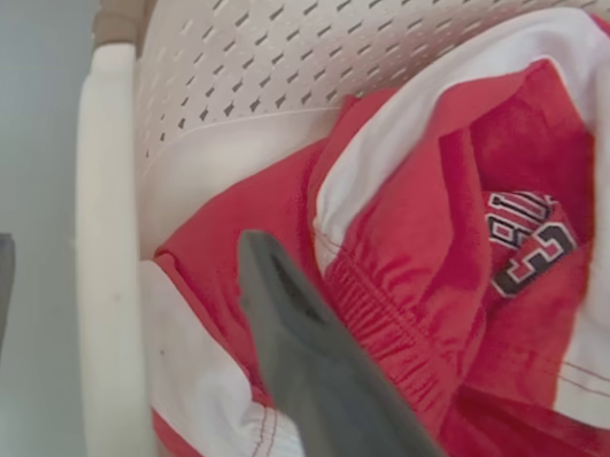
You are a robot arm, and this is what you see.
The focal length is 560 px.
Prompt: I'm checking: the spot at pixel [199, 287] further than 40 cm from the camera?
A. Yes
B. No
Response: B

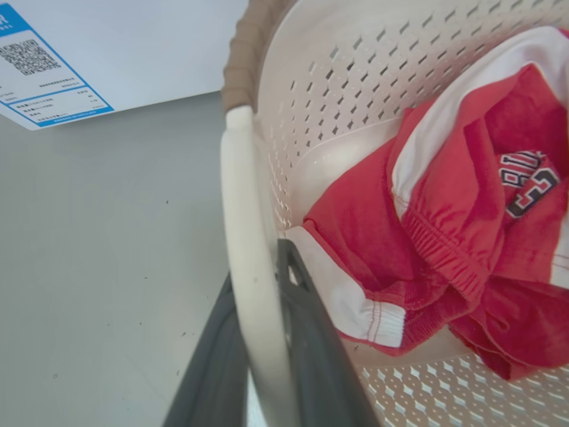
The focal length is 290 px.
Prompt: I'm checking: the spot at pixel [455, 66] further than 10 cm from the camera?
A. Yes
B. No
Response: A

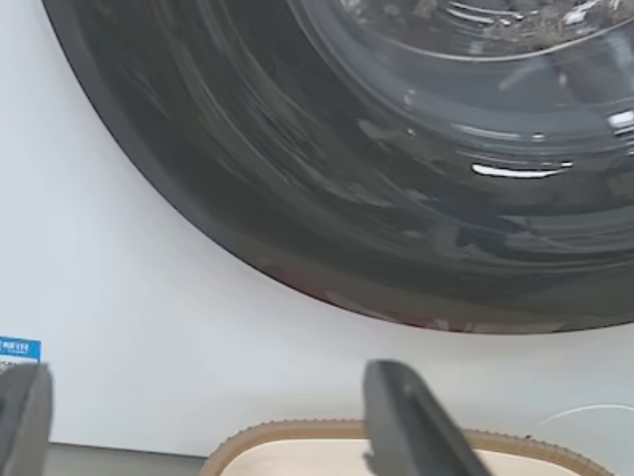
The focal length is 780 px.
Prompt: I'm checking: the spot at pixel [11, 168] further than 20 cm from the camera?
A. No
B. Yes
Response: B

